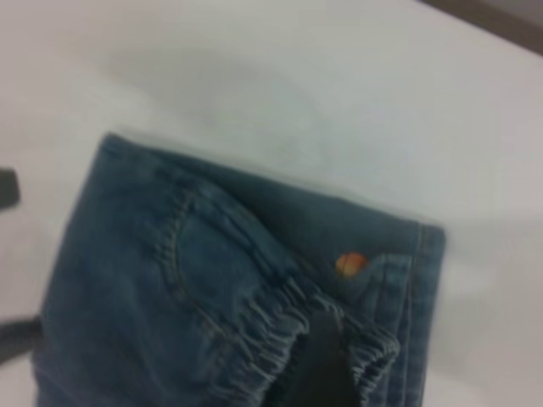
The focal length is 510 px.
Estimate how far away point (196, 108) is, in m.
0.412
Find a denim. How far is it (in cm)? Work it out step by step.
Location: (193, 273)
Edge pixels: (54, 267), (430, 322)
Size in the image = √((430 − 54)² + (322 − 267)²) = 380 px
Real size ≈ 29.3 cm
Depth = focal length × real size / size in the image = 510 × 29.3 / 380 = 39.3 cm
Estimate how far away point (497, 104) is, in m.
0.362
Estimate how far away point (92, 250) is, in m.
0.415
